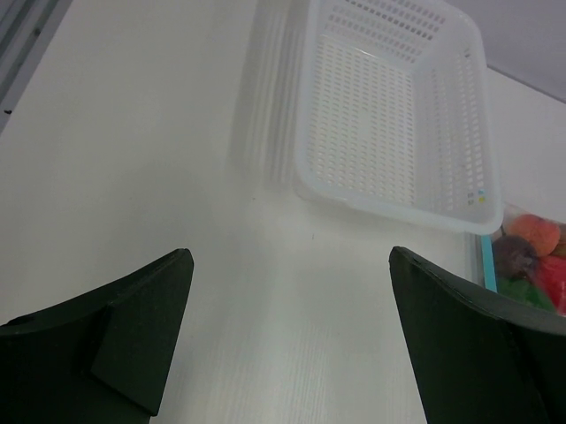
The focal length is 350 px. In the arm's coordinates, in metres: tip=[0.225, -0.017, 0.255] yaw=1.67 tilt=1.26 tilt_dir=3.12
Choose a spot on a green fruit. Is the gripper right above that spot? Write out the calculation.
Green fruit: at (519, 291)
Where the gripper would land: (213, 307)
Offset right in the picture ≈ 0.388 m
Offset up in the picture ≈ 0.029 m
Picture right, in the arm's axes = (cos(yaw), sin(yaw)) = (cos(1.67), sin(1.67)) = (-0.099, 0.995)
Picture up, in the arm's axes = (-sin(yaw), cos(yaw)) = (-0.995, -0.099)
Move = offset right × picture right + offset up × picture up = 0.388 × (-0.099, 0.995) + 0.029 × (-0.995, -0.099) = (-0.067, 0.383) m
New position = tip + move = (0.225, -0.017) + (-0.067, 0.383) = (0.158, 0.366) m
Length of the move = √((-0.067)² + 0.383²) = 0.389 m
Lined up (within 0.02 m)? 0.389 ≥ 0.02, so no
